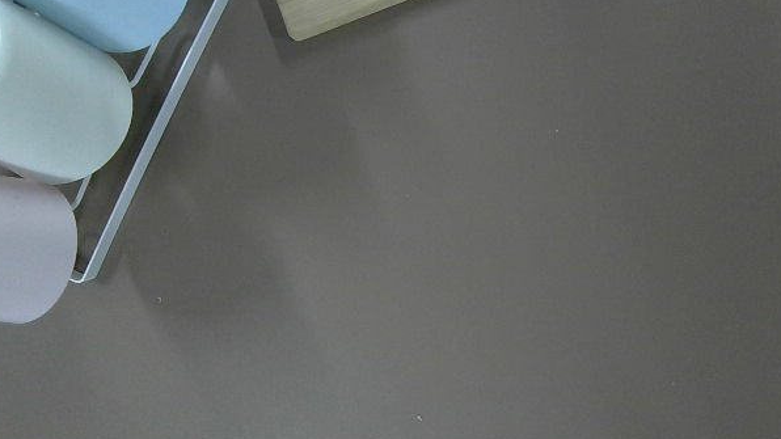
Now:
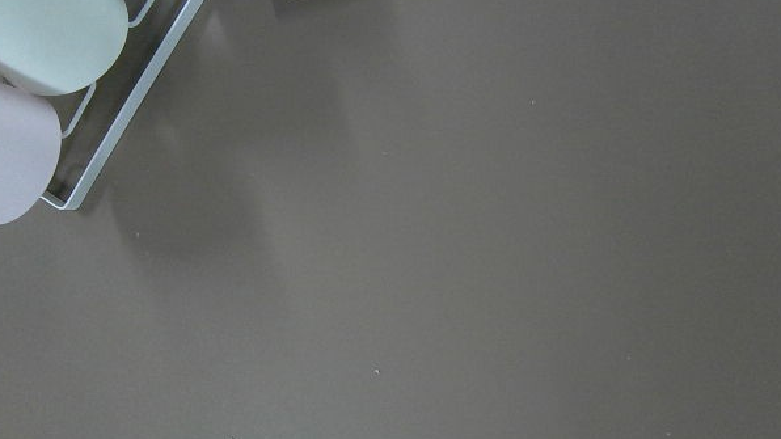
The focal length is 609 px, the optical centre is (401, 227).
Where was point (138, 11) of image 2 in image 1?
[136, 67]
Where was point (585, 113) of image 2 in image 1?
[611, 138]
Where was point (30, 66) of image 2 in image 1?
[38, 162]
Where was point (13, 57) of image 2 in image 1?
[20, 157]
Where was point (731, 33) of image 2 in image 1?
[758, 42]
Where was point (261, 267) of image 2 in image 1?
[291, 322]
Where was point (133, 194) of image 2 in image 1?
[150, 258]
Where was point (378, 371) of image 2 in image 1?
[419, 416]
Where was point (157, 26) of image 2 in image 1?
[158, 81]
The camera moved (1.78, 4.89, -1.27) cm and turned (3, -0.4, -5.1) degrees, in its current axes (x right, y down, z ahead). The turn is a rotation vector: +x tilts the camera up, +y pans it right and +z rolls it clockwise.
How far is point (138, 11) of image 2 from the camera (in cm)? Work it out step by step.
Match in image 1: (136, 67)
Lens distortion: small
With the camera's turn undone = (136, 67) rotated by (-3, 0.4, 5.1) degrees = (158, 79)
Disparity in y = 79 - 11 = 68 px
Pixels from centre = 79 - 227 = -148 px
Depth = (focal length × move down - pixels from centre × move ahead) / disparity = (609 × 4.89 - (-148) × (-1.27)) / 68 = (2978.01 - 187.96) / 68 = 2790.05 / 68 = 41.0 cm
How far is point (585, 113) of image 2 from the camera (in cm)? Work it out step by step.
Match in image 1: (611, 138)
Lens distortion: small
With the camera's turn undone = (611, 138) rotated by (-3, 0.4, 5.1) degrees = (620, 189)
Disparity in y = 189 - 113 = 76 px
Pixels from centre = 189 - 227 = -38 px
Depth = (focal length × move down - pixels from centre × move ahead) / disparity = (609 × 4.89 - (-38) × (-1.27)) / 76 = (2978.01 - 48.26) / 76 = 2929.75 / 76 = 38.5 cm
